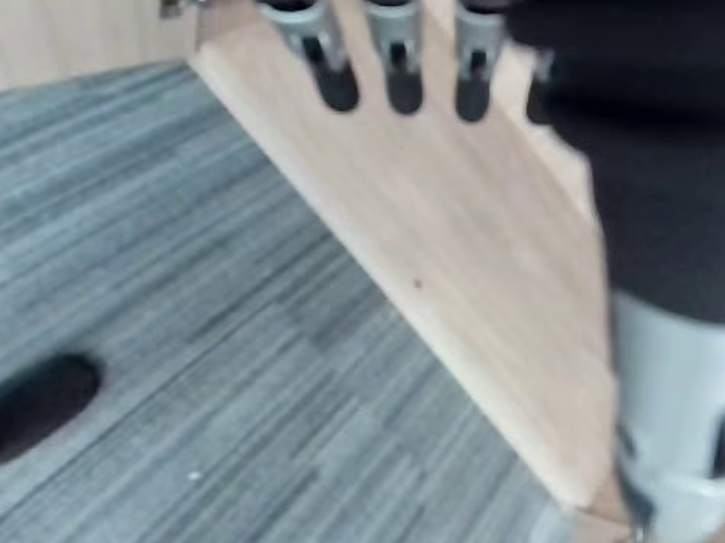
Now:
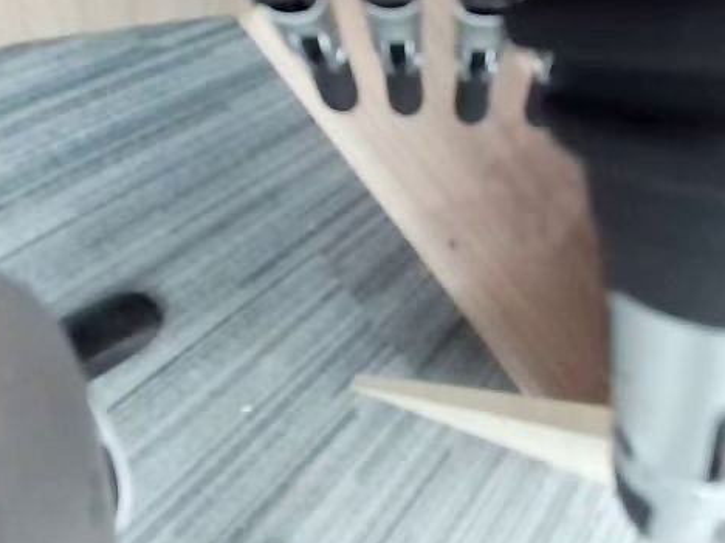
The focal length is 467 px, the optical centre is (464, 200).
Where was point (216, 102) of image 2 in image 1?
[163, 149]
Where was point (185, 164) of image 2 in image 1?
[128, 216]
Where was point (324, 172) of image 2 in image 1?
[281, 215]
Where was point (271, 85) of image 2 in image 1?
[224, 128]
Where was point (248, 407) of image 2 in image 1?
[197, 473]
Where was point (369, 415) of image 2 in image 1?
[332, 474]
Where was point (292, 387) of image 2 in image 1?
[245, 449]
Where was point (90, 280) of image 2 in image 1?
[24, 346]
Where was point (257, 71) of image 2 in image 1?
[208, 114]
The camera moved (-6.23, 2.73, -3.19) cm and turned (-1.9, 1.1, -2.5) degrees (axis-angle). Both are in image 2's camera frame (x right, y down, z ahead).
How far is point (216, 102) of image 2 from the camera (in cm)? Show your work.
Same point in image 1: (163, 149)
Lens distortion: small
Without the rotation = (163, 149) rotated by (1.9, -1.1, 2.5) degrees = (152, 119)
Disparity in x = 152 - 216 = -64 px
Pixels from centre = 152 - 464 = -312 px
Depth = (focal length * move right - pixels from centre * move ahead) / disparity = (467 * (-6.23) - (-312) * (-3.19)) / (-64) = (-2909.41 - 995.28) / (-64) = -3904.69 / (-64) = 61.0 cm
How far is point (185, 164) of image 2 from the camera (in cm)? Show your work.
Same point in image 1: (128, 216)
Lens distortion: small
Without the rotation = (128, 216) rotated by (1.9, -1.1, 2.5) degrees = (114, 186)
Disparity in x = 114 - 185 = -71 px
Pixels from centre = 114 - 464 = -350 px
Depth = (focal length * move right - pixels from centre * move ahead) / disparity = (467 * (-6.23) - (-350) * (-3.19)) / (-71) = (-2909.41 - 1116.5) / (-71) = -4025.91 / (-71) = 56.7 cm
